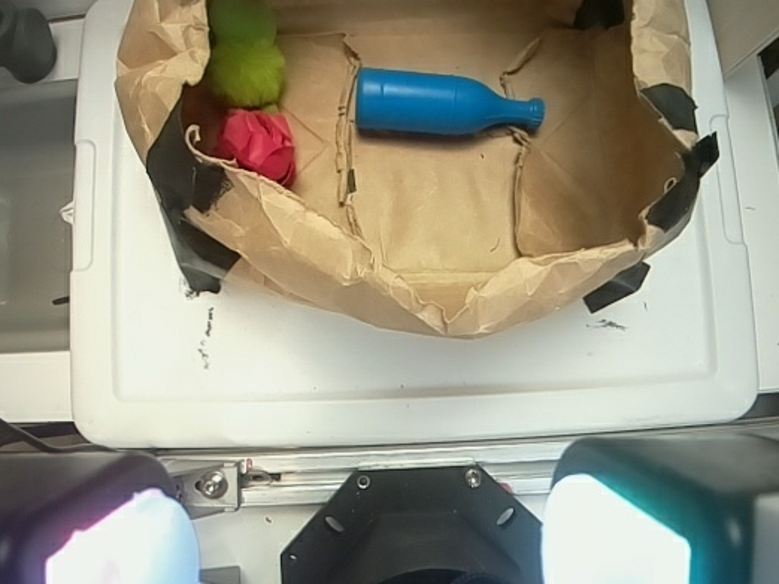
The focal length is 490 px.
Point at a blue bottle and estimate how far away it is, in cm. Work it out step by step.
Position in the image: (445, 105)
Endpoints: (357, 98), (543, 112)
Size in pixels = √((543 − 357)² + (112 − 98)²) = 187 px
True size ≈ 10.8 cm
Distance = focal length × true size ÷ size in pixels = 490 × 10.8 ÷ 187 = 28.3 cm
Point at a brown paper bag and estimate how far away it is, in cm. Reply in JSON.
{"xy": [458, 236], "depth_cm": 29.3}
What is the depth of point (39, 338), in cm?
30.1
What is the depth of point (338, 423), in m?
0.284
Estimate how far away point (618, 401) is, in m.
0.281
